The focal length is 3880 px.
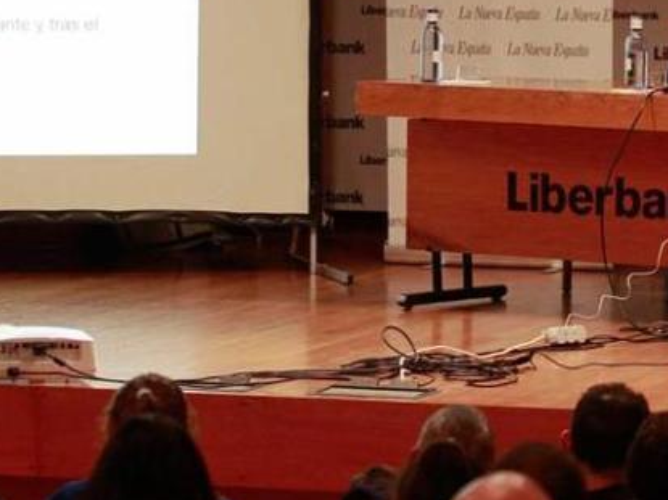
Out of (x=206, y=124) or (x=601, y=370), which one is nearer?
(x=601, y=370)

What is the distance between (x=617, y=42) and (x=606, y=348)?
5222 millimetres

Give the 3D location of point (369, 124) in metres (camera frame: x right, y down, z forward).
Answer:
(0.17, -0.62, 19.16)

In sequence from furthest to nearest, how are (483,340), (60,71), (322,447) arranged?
(60,71) > (483,340) > (322,447)

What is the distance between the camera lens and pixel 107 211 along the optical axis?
17049 mm

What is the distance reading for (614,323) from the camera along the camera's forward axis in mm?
14389

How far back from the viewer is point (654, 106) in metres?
13.7

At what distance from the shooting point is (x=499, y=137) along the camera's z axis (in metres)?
15.0

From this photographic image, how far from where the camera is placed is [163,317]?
1498 cm

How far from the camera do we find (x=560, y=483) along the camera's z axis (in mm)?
6372

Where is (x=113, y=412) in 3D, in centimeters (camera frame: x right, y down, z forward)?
(-49, 36, 867)

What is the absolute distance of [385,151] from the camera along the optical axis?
750 inches

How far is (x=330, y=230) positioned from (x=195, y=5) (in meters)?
2.57

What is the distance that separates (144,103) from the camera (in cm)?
1692

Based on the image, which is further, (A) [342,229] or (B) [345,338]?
(A) [342,229]

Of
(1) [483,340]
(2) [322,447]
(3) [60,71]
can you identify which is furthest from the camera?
(3) [60,71]

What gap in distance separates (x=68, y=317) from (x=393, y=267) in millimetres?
2977

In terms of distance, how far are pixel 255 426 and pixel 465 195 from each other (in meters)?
3.60

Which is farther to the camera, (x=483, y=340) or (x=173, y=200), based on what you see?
(x=173, y=200)

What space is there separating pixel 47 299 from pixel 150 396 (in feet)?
24.0

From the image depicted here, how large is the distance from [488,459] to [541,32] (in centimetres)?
929

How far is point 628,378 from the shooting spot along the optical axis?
40.4ft

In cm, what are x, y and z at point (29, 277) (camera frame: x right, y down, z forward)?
(-134, 12, 1707)
